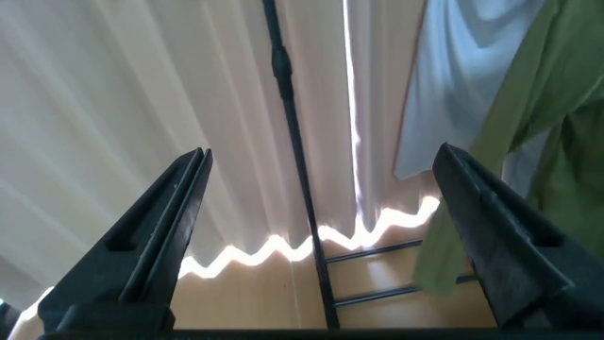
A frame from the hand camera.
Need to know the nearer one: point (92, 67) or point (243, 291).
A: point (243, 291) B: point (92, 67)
B
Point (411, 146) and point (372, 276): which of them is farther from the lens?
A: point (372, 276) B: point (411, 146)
A
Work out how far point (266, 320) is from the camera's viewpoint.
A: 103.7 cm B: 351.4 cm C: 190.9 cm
A
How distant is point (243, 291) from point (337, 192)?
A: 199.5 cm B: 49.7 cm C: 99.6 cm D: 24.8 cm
B
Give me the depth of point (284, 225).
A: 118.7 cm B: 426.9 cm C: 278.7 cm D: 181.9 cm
A
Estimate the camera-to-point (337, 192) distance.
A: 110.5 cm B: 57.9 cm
A
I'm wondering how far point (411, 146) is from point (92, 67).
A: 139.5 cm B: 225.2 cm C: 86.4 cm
C
